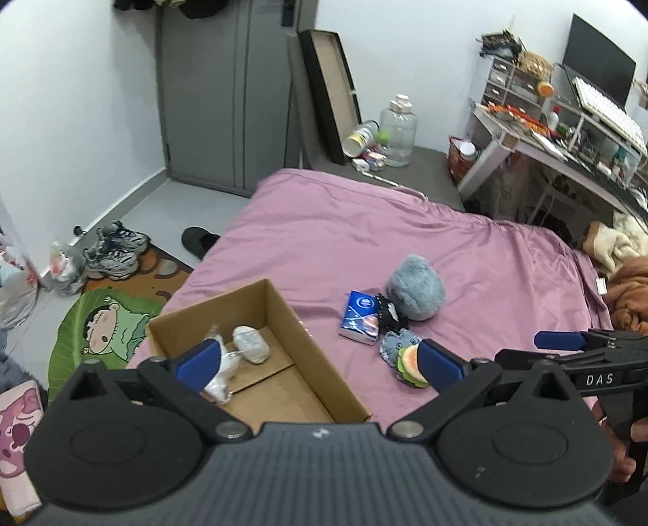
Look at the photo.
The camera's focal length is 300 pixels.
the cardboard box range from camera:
13.7 in
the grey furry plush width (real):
3.5 in
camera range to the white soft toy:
13.6 in
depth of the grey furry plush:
15.9 in
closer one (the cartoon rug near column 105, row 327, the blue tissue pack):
The blue tissue pack
